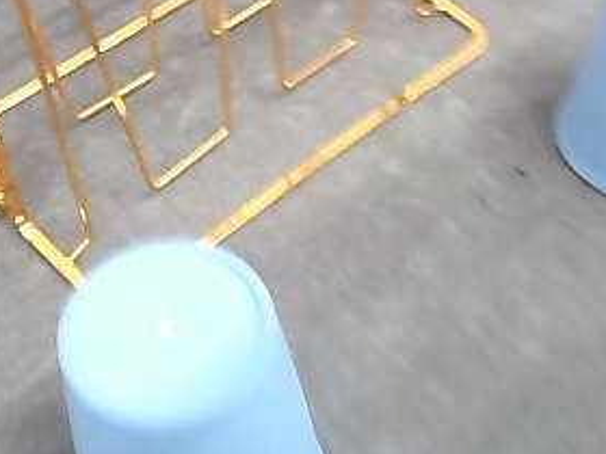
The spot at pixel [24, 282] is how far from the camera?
0.402 m
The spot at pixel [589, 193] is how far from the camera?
0.421 m
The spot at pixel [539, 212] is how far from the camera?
0.415 m
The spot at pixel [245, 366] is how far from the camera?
0.248 m
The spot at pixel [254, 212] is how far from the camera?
0.418 m
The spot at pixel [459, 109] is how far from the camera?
0.455 m
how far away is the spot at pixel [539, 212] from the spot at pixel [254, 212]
0.121 m
